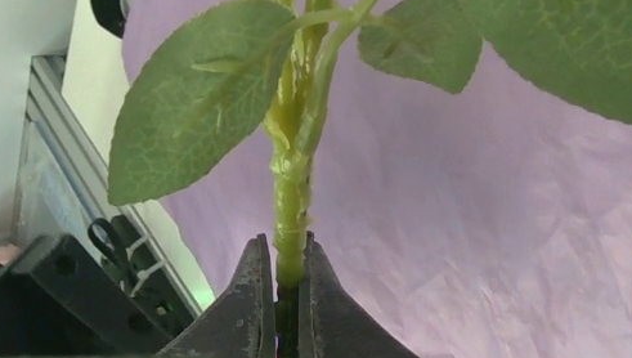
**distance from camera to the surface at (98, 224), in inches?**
17.7 in

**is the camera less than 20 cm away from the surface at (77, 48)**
no

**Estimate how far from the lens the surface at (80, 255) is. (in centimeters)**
19.1 cm

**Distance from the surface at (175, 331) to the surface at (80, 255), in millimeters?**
245 mm

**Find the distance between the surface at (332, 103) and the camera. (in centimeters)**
26.7 cm

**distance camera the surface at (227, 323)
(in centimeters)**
8.7 cm

